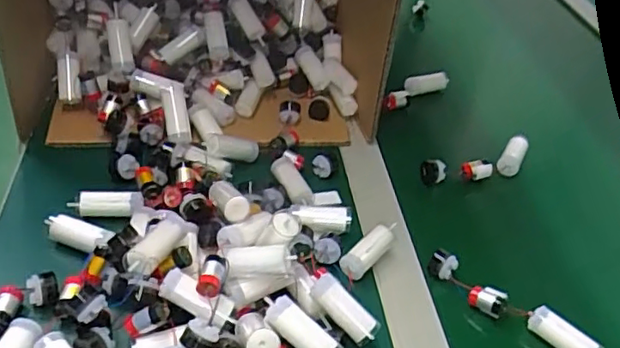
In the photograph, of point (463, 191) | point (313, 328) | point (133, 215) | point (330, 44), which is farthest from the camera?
point (330, 44)

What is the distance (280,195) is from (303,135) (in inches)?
4.47

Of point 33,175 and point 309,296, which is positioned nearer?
point 309,296

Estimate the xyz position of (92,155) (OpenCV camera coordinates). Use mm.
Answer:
(-199, -17, 547)

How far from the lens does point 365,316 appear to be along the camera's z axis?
405 millimetres

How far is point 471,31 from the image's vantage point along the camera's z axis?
1.739m

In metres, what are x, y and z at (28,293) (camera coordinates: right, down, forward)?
(-0.190, 0.081, 0.404)

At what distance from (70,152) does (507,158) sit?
0.420 meters

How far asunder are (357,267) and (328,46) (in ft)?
0.946

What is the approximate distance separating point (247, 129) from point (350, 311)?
0.248 meters

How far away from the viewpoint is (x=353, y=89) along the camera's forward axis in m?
0.635

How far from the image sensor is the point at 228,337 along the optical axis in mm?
392

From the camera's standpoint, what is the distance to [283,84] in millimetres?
646

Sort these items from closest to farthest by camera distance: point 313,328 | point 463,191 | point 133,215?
point 313,328 < point 133,215 < point 463,191

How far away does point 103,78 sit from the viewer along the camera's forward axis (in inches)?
22.70

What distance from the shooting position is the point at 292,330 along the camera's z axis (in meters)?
0.382

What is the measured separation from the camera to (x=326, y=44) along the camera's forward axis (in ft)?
2.150

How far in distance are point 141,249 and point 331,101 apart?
30.5 centimetres

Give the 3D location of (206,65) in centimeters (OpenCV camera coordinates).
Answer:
(-10.5, -11.0, 60.4)

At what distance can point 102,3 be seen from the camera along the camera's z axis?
1.982 ft

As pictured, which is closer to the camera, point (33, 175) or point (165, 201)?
point (165, 201)

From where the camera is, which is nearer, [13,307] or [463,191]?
[13,307]

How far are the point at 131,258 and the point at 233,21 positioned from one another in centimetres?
31.9
